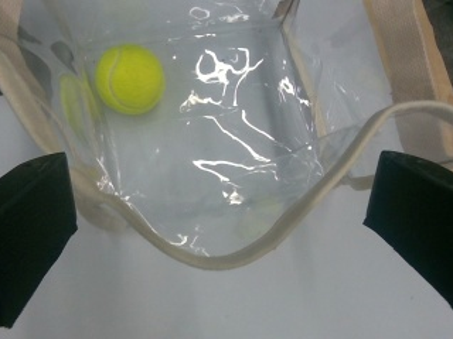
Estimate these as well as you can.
### Exceeds 4 centimetres in width: the fuzzy yellow-green tennis ball near <129, 74>? Yes or no?
yes

### Which object lies further away from the lens, the bag or the fuzzy yellow-green tennis ball near <129, 74>?
the bag

